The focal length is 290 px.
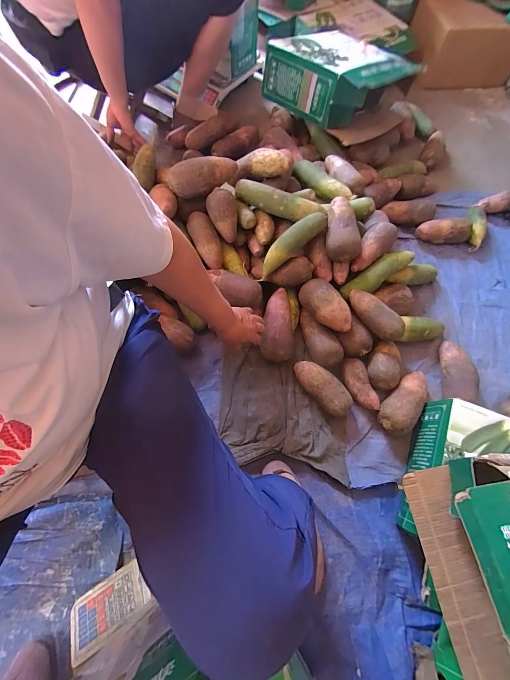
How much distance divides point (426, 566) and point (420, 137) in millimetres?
1256

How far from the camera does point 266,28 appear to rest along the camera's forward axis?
113.8 centimetres

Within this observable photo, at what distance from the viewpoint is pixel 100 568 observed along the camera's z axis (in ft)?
1.957

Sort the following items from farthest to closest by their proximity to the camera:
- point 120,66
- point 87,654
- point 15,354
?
1. point 120,66
2. point 87,654
3. point 15,354

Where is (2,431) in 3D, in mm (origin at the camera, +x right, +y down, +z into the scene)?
(-163, 58, 186)

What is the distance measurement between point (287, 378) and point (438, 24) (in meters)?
1.338

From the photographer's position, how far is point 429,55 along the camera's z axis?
3.402 feet

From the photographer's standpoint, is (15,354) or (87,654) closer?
(15,354)

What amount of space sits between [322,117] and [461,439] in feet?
2.985

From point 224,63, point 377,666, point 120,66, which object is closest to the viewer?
point 377,666

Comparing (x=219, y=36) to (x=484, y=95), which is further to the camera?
(x=484, y=95)

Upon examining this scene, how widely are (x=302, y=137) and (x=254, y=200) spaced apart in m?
0.443

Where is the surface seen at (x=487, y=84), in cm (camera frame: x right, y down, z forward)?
(87.6, -96.8, 109.6)

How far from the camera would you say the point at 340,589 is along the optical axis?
0.605 metres

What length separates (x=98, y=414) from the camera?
30.3cm

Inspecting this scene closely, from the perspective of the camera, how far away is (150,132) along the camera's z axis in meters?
1.051

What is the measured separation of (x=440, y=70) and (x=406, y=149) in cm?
36.0

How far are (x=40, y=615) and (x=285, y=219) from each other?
3.243 ft

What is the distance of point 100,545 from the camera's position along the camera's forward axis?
61.0cm

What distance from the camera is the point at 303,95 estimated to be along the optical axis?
838 mm

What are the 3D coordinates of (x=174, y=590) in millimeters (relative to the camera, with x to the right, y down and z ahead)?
(-63, 194, 233)

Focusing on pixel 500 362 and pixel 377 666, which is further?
pixel 500 362

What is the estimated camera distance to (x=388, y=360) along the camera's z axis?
70.0 cm
